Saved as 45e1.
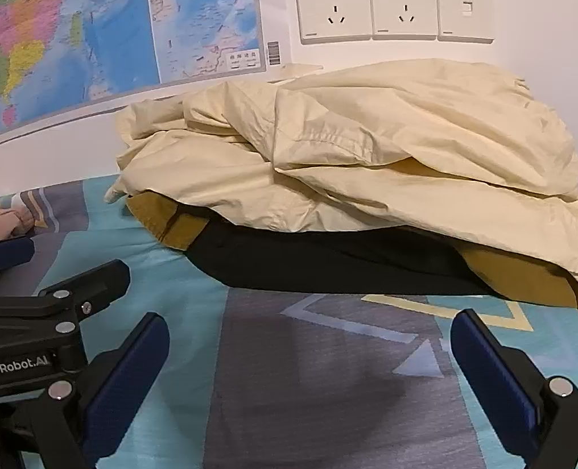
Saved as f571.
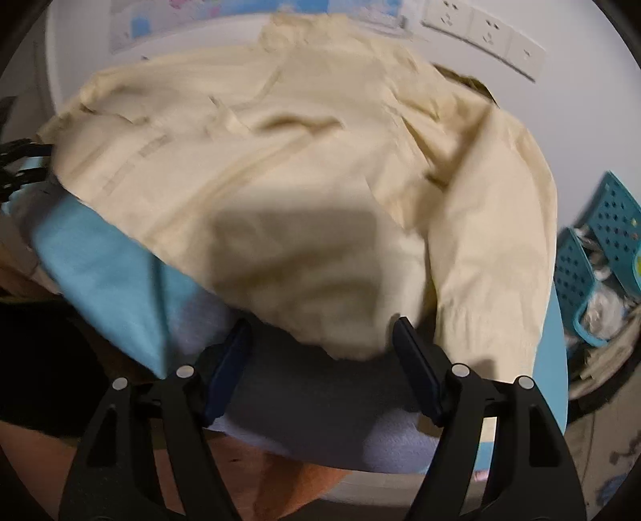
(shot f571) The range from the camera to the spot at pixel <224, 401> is 3in.
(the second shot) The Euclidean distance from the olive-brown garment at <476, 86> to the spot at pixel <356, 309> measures 20in.
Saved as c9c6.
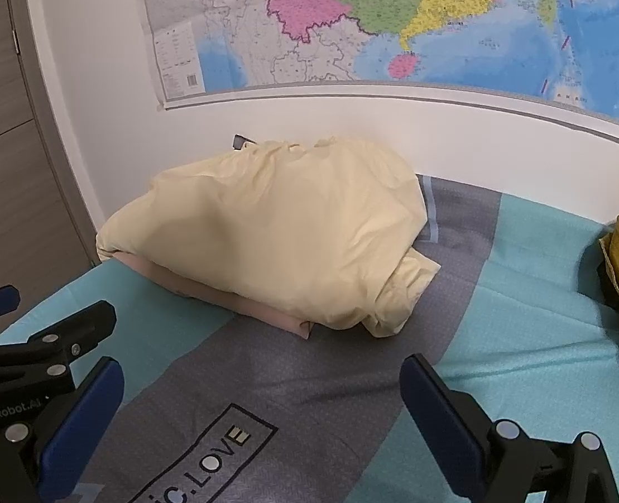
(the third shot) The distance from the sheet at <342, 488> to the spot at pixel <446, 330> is 6in.
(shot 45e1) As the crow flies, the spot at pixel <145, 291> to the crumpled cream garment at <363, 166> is 9in.
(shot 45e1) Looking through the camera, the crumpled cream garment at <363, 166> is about 9in away.
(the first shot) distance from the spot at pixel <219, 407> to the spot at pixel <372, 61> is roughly 15in
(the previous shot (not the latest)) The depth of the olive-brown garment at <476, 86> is 12in.
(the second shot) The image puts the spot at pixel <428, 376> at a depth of 3in.
